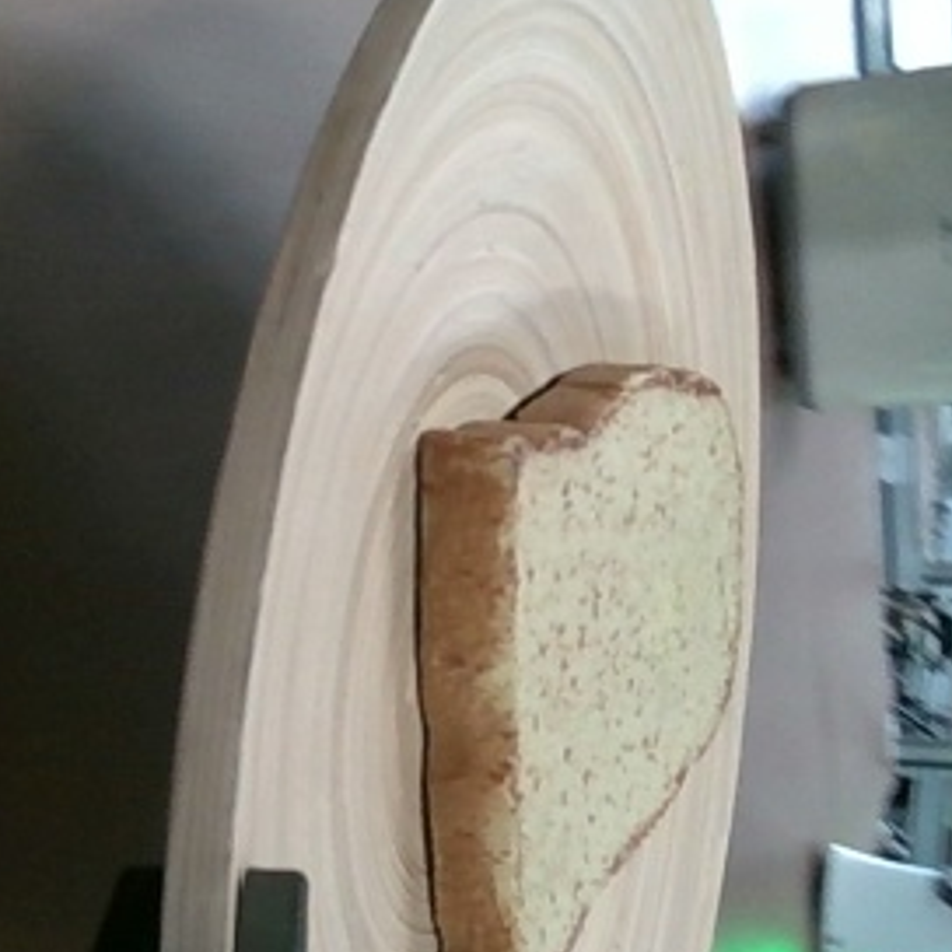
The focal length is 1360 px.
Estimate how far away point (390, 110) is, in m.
0.159
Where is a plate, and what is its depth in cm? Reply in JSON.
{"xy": [509, 225], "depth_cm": 24.1}
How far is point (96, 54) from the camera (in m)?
0.276
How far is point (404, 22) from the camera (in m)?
0.166
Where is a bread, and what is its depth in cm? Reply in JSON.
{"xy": [593, 645], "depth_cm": 25.5}
